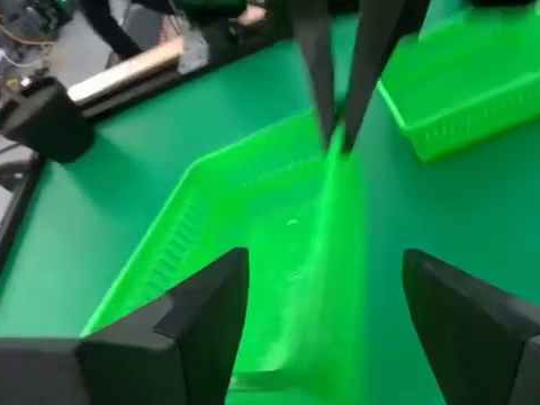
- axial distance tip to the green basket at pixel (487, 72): 305 mm
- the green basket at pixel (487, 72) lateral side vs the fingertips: right
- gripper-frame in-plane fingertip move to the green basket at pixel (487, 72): right 189 mm and up 58 mm
